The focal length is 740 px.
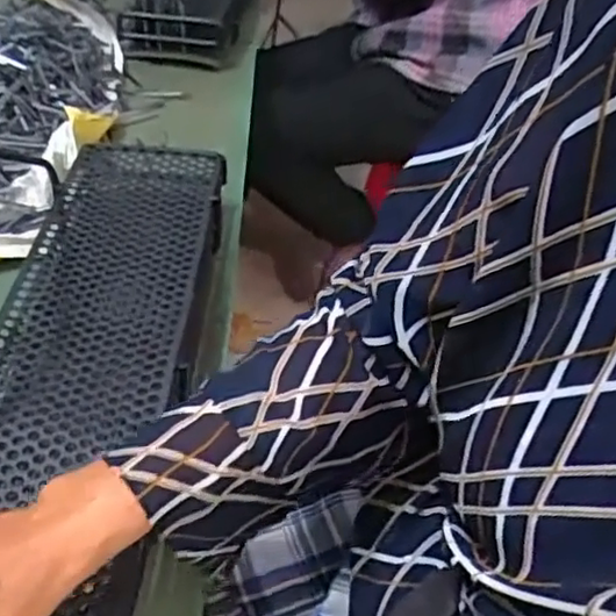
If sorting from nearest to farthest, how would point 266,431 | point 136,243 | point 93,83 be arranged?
1. point 266,431
2. point 136,243
3. point 93,83

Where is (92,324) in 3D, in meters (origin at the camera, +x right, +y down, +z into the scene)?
(-0.167, 0.013, 0.551)

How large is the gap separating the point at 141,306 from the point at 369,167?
2.785ft

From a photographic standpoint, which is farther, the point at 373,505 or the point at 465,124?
the point at 373,505

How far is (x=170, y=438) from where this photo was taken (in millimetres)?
359

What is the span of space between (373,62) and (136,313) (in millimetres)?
804

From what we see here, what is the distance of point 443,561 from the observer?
0.43 metres

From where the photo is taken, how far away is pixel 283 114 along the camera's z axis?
3.735 feet

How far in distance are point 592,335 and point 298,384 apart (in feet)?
0.47

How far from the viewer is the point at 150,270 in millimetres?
610

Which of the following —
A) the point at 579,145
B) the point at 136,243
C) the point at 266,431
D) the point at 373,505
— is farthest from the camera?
the point at 136,243

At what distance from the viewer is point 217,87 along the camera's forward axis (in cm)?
106.8

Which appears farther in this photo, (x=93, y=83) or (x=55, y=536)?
(x=93, y=83)

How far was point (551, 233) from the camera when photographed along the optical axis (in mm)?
302

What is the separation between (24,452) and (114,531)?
139mm

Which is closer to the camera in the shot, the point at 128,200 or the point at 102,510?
the point at 102,510

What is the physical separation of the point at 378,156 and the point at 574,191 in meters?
1.06

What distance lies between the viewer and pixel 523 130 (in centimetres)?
32.1

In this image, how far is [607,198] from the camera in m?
0.28

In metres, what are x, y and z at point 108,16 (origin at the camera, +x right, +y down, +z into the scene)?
(-0.319, -0.457, 1.168)

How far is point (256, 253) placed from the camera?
167.7cm

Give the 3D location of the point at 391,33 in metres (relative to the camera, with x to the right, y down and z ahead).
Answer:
(0.118, -0.430, 1.262)

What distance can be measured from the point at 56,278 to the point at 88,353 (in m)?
0.10
